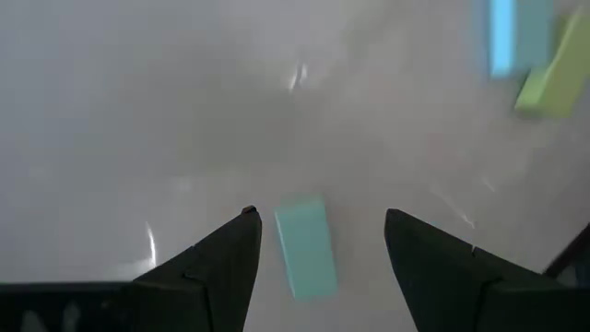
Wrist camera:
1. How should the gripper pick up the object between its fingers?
Close gently on its long sides
2. If the end effector should aim straight at the teal block at pixel (x=304, y=248), what in-plane move is needed? Answer in a sentence.
To face the teal block at pixel (x=304, y=248) head-on, the hand should translate 6mm left and 59mm down.
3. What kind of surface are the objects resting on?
A smooth, shiny grey surface
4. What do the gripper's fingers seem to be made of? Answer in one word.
Plastic
